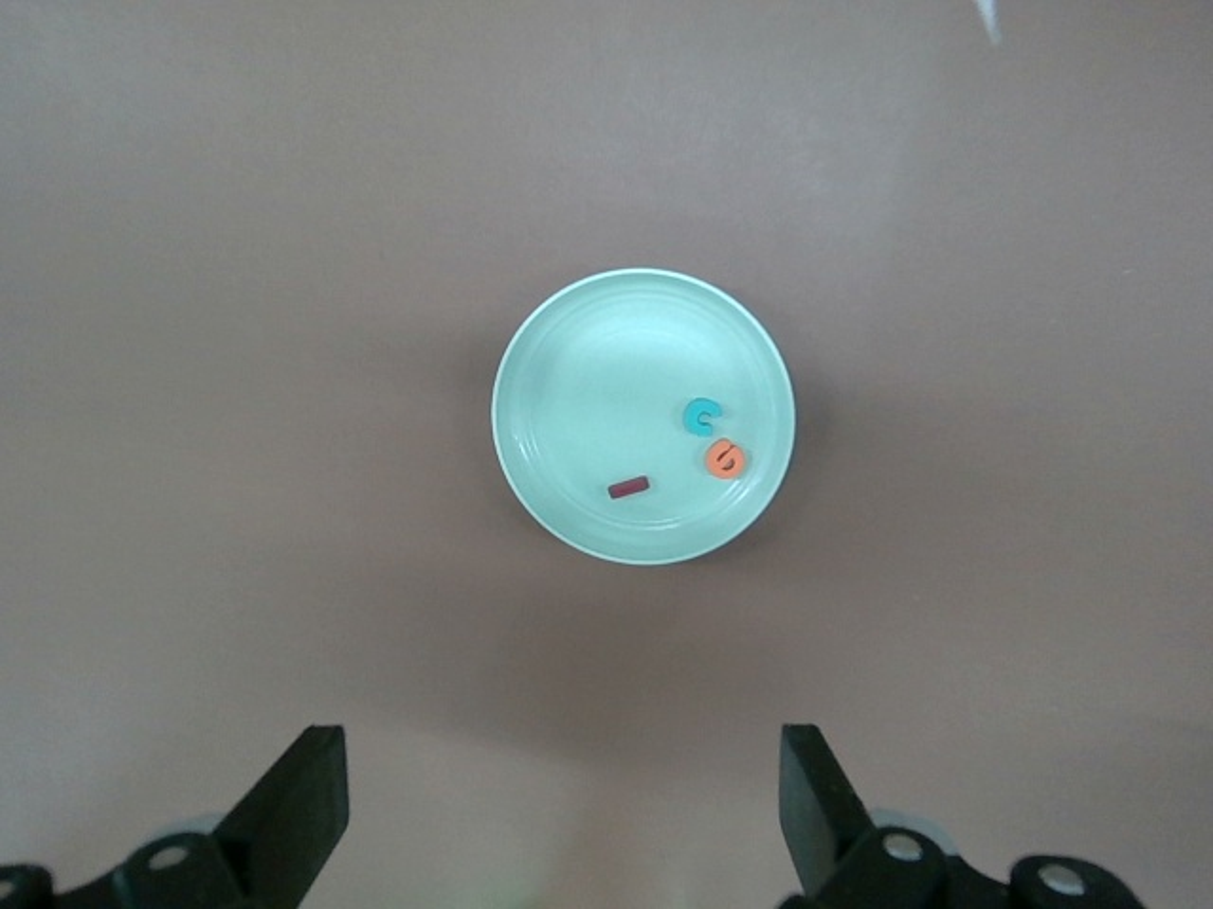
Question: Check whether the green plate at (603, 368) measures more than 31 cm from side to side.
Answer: No.

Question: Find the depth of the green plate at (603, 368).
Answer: 493 mm or so.

